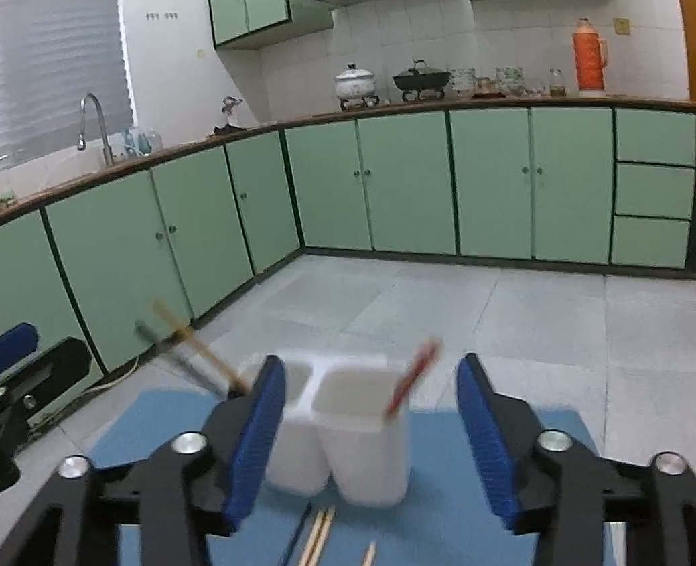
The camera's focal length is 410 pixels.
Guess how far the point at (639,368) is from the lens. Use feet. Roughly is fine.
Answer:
3
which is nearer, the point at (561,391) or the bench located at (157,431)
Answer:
bench located at (157,431)
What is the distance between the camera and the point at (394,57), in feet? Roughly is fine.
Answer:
7
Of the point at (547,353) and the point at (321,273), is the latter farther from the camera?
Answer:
yes
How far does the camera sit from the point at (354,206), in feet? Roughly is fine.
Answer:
7
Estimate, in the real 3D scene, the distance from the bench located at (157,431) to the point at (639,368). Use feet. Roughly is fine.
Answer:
4
